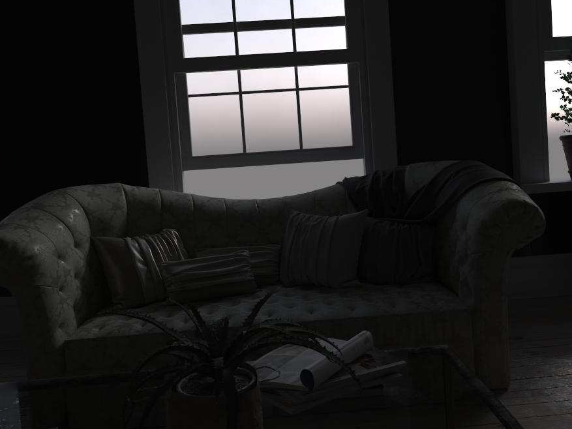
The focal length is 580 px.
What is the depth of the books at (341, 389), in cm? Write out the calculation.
Edges: (268, 400), (400, 376)
Actual size ≈ 37.3 cm
Size in pixels = sqrt((400 - 268)^2 + (400 - 376)^2) = 134 px
Depth = focal length * actual size / size in pixels = 580 * 37.3 / 134 = 161.4 cm
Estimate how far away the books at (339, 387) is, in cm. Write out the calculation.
Edges: (268, 400), (400, 374)
Actual size ≈ 37.2 cm
Size in pixels = sqrt((400 - 268)^2 + (400 - 374)^2) = 135 px
Depth = focal length * actual size / size in pixels = 580 * 37.2 / 135 = 159.8 cm
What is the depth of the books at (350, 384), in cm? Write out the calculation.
Edges: (292, 394), (400, 374)
Actual size ≈ 30.2 cm
Size in pixels = sqrt((400 - 292)^2 + (394 - 374)^2) = 110 px
Depth = focal length * actual size / size in pixels = 580 * 30.2 / 110 = 159.2 cm
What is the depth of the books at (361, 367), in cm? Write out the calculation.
Edges: (304, 394), (388, 354)
Actual size ≈ 25.7 cm
Size in pixels = sqrt((388 - 304)^2 + (394 - 354)^2) = 93 px
Depth = focal length * actual size / size in pixels = 580 * 25.7 / 93 = 160.3 cm
